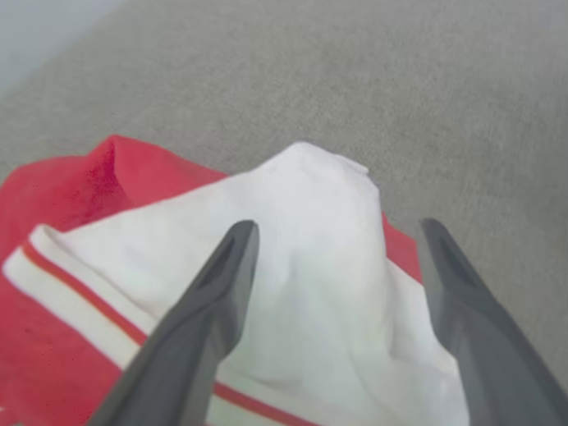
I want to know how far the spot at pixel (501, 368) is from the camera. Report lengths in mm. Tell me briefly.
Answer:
In camera coordinates, the spot at pixel (501, 368) has a depth of 62 mm.
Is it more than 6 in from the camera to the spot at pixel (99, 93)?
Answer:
yep
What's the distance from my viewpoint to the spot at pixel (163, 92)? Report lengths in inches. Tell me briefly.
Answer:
The range from the camera to the spot at pixel (163, 92) is 11.0 in.
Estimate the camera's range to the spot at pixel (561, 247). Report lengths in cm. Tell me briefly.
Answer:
Seen from the camera, the spot at pixel (561, 247) lies at a depth of 19.8 cm.
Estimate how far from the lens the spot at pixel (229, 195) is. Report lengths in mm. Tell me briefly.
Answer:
The camera is separated from the spot at pixel (229, 195) by 151 mm.
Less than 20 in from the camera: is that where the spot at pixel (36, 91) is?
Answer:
yep
